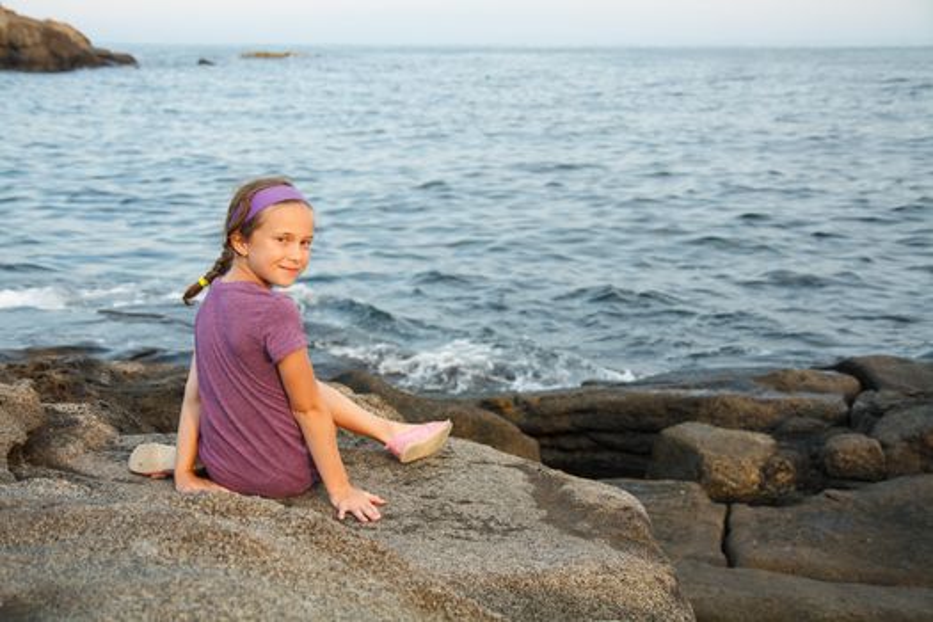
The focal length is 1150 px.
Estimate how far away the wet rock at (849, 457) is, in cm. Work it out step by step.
Endpoints: (819, 457), (885, 457)
Real span ≈ 34.0 cm
Span in the image = 885 − 819 = 66 px
Distance from the camera = focal length × real span / span in the image = 1150 × 34.0 / 66 = 592.4 cm
